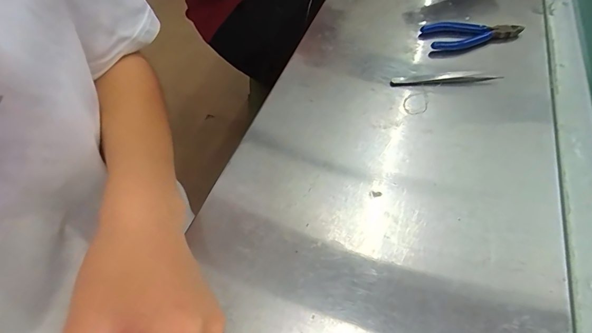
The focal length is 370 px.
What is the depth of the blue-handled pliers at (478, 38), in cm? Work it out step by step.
Edges: (419, 31), (523, 31)
Actual size across the view ~ 13.7 cm
Size in the image = 523 - 419 = 104 px
Depth = focal length * actual size / size in the image = 370 * 13.7 / 104 = 48.7 cm
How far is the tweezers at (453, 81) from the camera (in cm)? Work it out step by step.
Edges: (389, 85), (503, 77)
Actual size across the view ~ 13.4 cm
Size in the image = sqrt((503 - 389)**2 + (85 - 77)**2) = 114 px
Depth = focal length * actual size / size in the image = 370 * 13.4 / 114 = 43.5 cm
